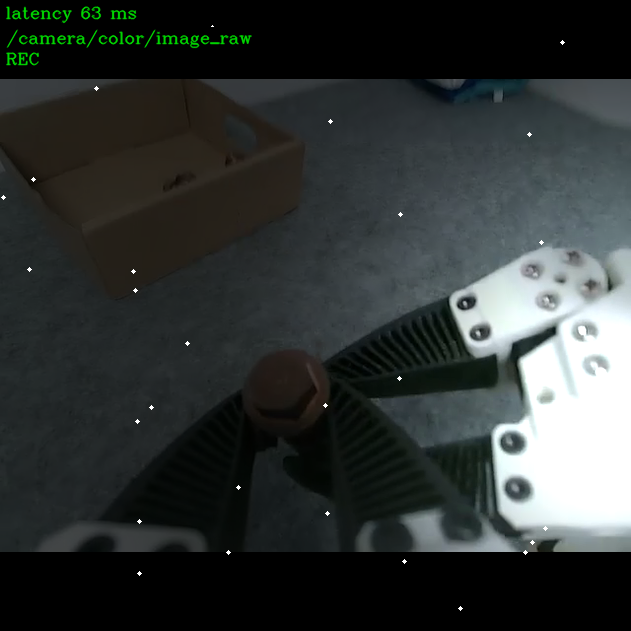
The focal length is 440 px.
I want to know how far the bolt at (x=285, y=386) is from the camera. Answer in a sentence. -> The depth of the bolt at (x=285, y=386) is 11.5 cm.
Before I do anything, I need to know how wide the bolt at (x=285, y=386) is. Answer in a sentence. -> Edge to edge, the bolt at (x=285, y=386) spans 2.3 cm.
